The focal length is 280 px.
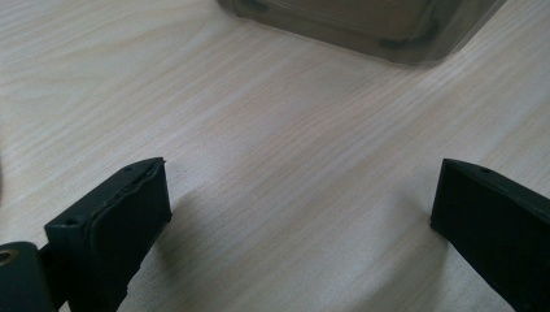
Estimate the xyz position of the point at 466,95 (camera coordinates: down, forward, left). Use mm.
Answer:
(-27, 123, -84)

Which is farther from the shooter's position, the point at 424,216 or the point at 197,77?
the point at 197,77

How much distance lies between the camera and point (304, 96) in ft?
0.403

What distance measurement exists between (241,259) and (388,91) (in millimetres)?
93

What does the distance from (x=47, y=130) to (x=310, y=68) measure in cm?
11.6

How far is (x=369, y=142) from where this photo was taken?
11.3 centimetres

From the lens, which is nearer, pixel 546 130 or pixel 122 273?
pixel 122 273

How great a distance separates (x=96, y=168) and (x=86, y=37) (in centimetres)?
7.5

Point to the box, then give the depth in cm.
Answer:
(369, 26), 13.9 cm

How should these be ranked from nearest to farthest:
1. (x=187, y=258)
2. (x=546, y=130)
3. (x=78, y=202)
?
(x=78, y=202) → (x=187, y=258) → (x=546, y=130)

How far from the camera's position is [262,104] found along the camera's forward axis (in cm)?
12.1

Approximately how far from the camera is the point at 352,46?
0.443 ft

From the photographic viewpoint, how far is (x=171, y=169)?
0.356 ft

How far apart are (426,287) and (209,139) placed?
0.093m

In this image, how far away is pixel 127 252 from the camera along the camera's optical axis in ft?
0.222

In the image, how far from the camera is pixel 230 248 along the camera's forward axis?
96 mm

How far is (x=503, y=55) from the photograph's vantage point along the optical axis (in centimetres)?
13.4

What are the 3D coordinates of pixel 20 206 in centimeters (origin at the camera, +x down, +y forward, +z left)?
(1.8, 10.2, 9.3)
